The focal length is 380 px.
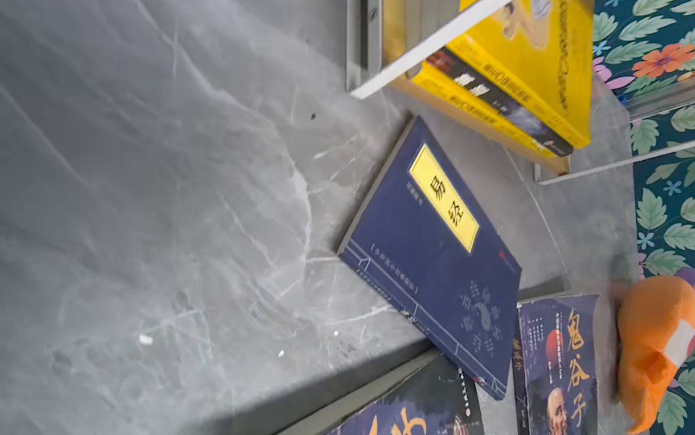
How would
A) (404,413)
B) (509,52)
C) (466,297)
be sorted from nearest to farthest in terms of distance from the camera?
(404,413) → (509,52) → (466,297)

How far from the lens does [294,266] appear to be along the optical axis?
230 millimetres

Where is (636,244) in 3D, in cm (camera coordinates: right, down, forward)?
(59.3, 5.4, 74.7)

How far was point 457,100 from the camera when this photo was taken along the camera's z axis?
0.29 meters

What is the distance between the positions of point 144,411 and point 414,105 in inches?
10.77

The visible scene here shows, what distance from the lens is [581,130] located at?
34.8 centimetres

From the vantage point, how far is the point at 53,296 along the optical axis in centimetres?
15.9

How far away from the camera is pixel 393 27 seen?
263mm

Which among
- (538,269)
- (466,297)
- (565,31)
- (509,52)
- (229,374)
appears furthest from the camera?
(538,269)

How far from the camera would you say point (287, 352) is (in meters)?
0.22

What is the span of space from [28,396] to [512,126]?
1.139 ft

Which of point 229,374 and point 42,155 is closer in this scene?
point 42,155

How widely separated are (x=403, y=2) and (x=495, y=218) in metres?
0.21

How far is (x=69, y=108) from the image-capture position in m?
0.18

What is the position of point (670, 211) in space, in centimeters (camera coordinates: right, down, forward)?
(63.1, -1.0, 71.5)

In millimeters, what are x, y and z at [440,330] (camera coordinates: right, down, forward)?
(70, 80, 277)

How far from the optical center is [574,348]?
417 mm

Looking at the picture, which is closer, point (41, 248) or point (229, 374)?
point (41, 248)

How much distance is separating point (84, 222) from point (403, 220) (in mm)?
189

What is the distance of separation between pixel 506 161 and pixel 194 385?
0.36 metres

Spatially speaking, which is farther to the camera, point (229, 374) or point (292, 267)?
point (292, 267)

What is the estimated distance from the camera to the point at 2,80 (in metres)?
0.16

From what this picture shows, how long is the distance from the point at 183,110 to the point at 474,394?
11.10 inches
